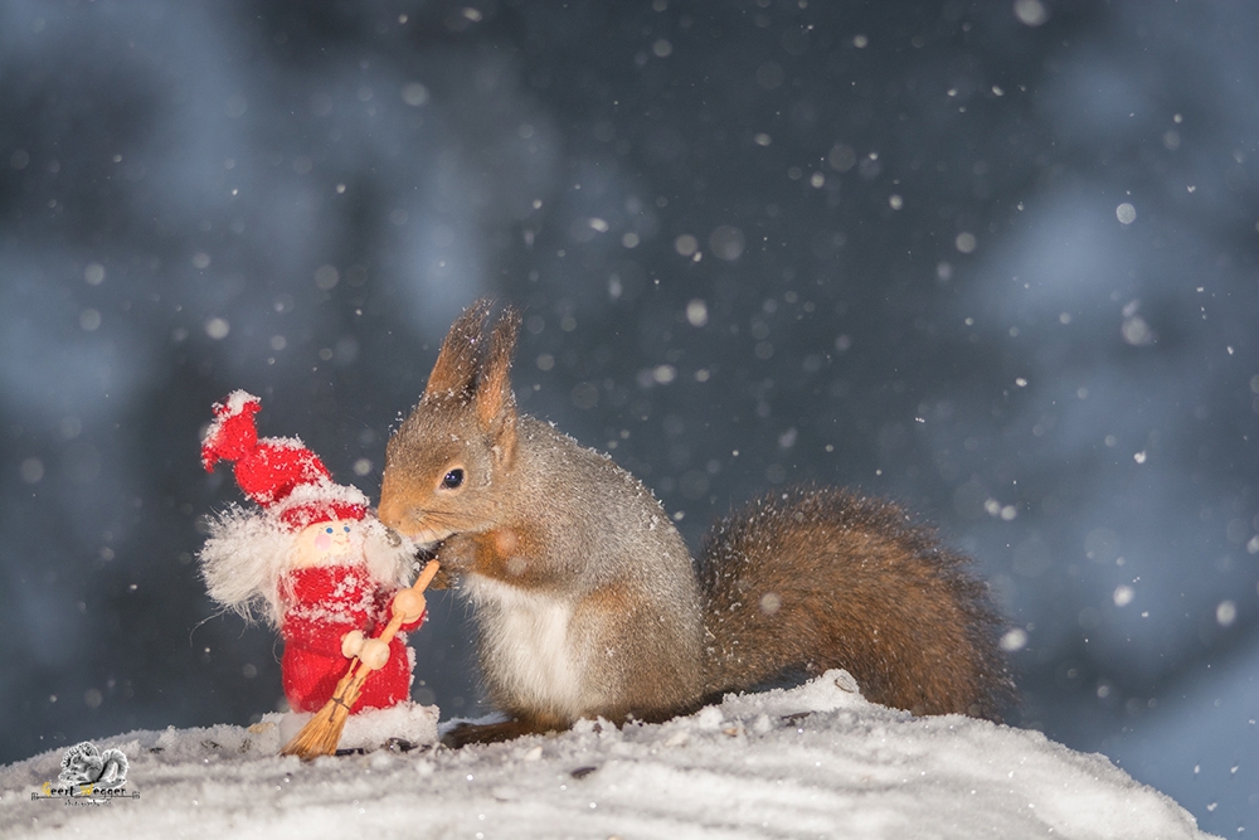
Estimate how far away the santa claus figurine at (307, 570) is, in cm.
590.3
